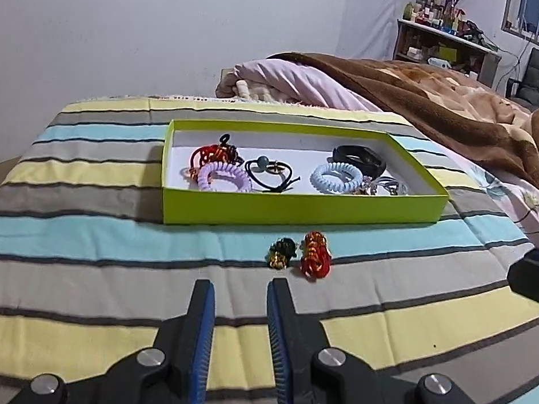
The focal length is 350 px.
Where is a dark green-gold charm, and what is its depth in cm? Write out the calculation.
Location: (282, 253)
Edges: (268, 266), (293, 241)
Size in pixels = sqrt((293 - 268)^2 + (266 - 241)^2) = 35 px
Real size: about 2.7 cm
Depth = focal length * real size / size in pixels = 350 * 2.7 / 35 = 27.0 cm
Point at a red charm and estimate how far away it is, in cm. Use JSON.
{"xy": [316, 262], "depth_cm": 25.4}
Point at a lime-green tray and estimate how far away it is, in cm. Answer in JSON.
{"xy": [302, 209], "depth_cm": 29.1}
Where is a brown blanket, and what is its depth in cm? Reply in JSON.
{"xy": [502, 115], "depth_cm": 93.9}
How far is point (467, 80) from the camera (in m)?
1.409
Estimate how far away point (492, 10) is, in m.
1.841
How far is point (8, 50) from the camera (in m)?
0.963
